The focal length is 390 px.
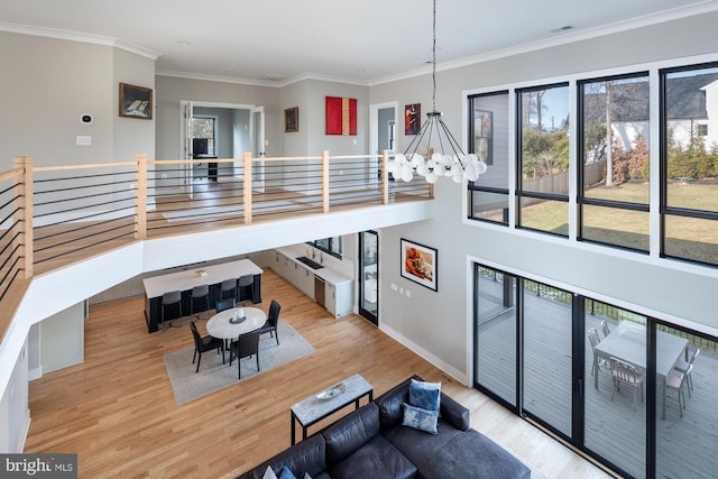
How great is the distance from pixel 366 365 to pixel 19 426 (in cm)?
512

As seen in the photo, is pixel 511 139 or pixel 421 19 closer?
pixel 421 19

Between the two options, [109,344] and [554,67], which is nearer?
[554,67]

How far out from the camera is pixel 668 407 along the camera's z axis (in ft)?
14.7

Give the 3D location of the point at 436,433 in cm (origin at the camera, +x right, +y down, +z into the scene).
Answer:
(97, 241, 482)

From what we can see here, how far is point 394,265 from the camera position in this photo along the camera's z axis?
26.8 feet

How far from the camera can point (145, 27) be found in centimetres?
495

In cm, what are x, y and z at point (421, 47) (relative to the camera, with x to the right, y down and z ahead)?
(91, -280, 566)

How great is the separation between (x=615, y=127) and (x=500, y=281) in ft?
8.64

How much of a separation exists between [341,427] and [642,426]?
142 inches

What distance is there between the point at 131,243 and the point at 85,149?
8.20 ft

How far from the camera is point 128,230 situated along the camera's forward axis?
482cm

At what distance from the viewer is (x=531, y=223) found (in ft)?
18.5

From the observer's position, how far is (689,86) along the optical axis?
4023 mm

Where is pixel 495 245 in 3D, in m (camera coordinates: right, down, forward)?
(2.12, 0.09, 6.05)

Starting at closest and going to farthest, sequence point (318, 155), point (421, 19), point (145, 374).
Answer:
1. point (421, 19)
2. point (145, 374)
3. point (318, 155)

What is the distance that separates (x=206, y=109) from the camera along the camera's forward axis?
1260 centimetres

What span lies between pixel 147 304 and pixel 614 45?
9.41 metres

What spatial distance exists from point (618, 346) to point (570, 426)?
4.61 ft

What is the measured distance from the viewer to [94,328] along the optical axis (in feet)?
28.5

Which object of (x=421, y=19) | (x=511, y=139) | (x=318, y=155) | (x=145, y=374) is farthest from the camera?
(x=318, y=155)

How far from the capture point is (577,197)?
5027mm
